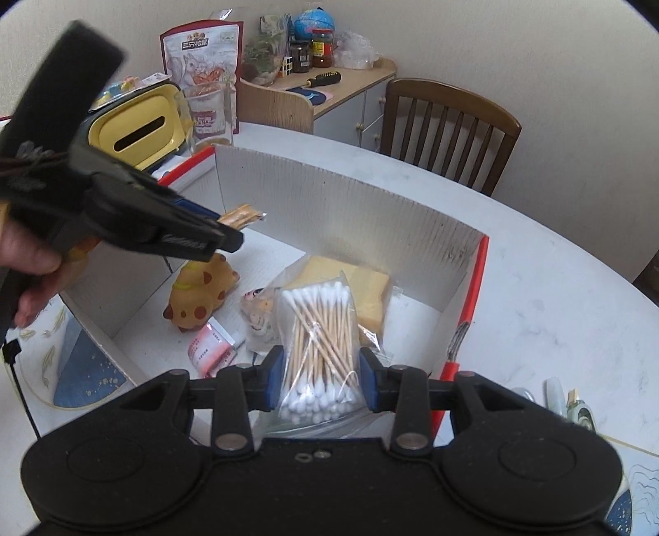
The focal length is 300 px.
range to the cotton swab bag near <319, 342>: 140 millimetres
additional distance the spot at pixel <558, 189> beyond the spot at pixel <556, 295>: 523 millimetres
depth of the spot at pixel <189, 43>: 385 millimetres
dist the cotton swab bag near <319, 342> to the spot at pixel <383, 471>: 92 millimetres
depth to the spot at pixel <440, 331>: 238 millimetres
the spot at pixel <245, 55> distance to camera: 561 millimetres
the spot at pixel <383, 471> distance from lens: 49 millimetres
